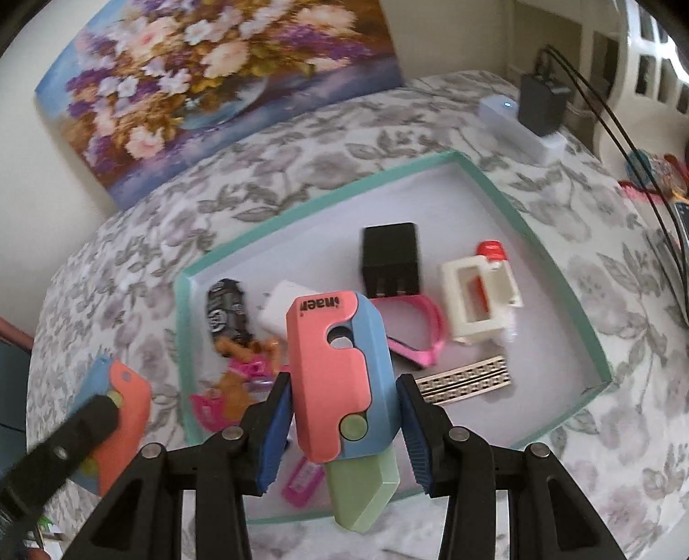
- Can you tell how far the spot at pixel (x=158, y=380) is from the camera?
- 9.2 inches
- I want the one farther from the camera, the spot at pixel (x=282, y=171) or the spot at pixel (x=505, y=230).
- the spot at pixel (x=282, y=171)
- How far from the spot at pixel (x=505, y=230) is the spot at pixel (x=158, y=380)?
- 14.1 inches
